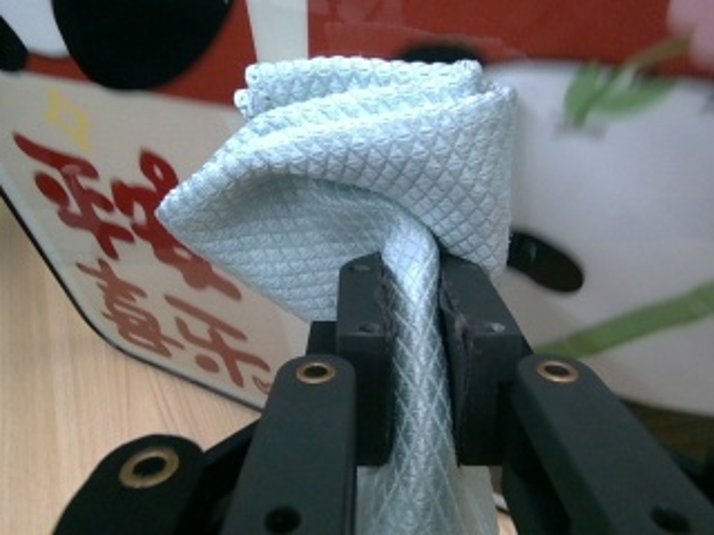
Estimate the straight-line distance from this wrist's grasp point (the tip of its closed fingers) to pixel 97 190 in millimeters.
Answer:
118

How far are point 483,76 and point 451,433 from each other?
0.06 m

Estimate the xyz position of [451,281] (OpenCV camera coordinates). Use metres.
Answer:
(0.017, 0.003, 0.088)

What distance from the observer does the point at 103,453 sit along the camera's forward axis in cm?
23.7

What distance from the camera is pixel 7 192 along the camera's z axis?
19.6 centimetres

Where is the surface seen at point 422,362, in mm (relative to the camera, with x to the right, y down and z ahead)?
(11, 16, 81)

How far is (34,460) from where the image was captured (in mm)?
245

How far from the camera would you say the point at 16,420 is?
0.26 meters

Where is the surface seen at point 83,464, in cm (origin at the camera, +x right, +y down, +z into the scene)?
(-13.3, 9.6, 23.7)

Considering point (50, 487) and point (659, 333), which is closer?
point (659, 333)

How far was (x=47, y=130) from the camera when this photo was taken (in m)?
0.16

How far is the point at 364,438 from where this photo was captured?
77 mm

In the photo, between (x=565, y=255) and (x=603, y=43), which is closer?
(x=603, y=43)

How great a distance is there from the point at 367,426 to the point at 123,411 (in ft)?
0.70

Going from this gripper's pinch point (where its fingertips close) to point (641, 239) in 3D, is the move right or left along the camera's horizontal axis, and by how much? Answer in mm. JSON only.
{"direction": "right", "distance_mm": 41}

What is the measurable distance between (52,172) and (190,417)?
127 mm

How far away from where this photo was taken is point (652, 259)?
0.09 meters

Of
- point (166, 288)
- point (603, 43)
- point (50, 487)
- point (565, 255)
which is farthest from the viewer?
point (50, 487)

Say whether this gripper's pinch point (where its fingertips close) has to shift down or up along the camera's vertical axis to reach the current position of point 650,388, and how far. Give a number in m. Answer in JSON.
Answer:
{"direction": "down", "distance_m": 0.021}

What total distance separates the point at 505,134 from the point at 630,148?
2.3 centimetres

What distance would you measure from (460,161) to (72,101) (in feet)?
0.40

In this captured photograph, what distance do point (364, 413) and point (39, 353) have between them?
276mm

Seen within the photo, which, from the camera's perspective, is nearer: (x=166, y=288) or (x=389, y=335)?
(x=389, y=335)

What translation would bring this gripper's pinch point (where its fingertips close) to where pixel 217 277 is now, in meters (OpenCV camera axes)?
(-0.059, -0.003, 0.055)

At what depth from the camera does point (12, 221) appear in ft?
1.15

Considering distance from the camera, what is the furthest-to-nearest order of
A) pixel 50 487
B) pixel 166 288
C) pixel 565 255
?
1. pixel 50 487
2. pixel 166 288
3. pixel 565 255

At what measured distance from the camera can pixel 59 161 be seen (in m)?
0.17
